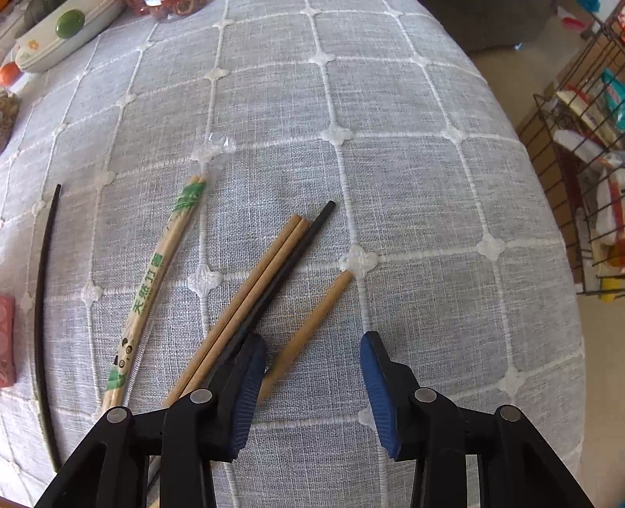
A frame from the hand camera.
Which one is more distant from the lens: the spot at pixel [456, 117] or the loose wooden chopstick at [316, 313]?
The spot at pixel [456, 117] is further.
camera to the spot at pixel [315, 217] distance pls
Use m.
The spot at pixel [315, 217] sits about 0.137 m away.
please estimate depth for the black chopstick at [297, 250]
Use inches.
It's about 5.1 in away.
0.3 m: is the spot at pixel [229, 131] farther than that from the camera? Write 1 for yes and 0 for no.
0
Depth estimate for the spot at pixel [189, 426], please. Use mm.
65 mm, roughly.
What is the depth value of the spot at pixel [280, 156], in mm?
It's about 144 mm away.
